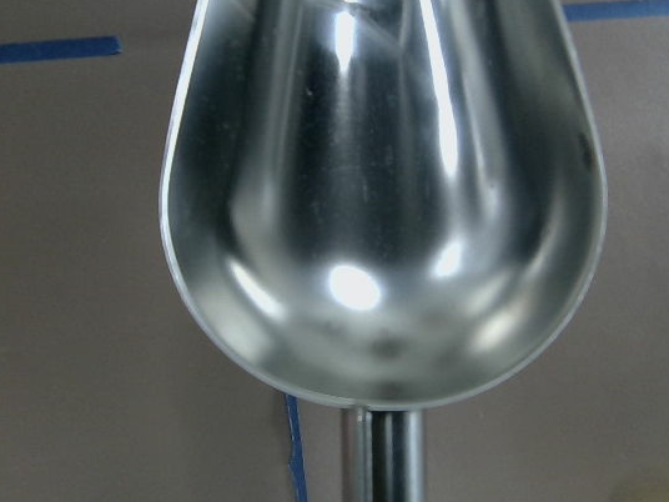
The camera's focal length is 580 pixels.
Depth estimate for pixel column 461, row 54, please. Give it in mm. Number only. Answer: 152
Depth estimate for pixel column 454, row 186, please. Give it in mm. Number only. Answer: 147
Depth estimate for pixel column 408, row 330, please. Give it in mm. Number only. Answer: 135
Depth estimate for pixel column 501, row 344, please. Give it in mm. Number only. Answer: 136
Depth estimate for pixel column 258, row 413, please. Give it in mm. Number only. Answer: 342
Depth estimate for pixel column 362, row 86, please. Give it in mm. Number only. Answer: 148
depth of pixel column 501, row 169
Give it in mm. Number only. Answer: 151
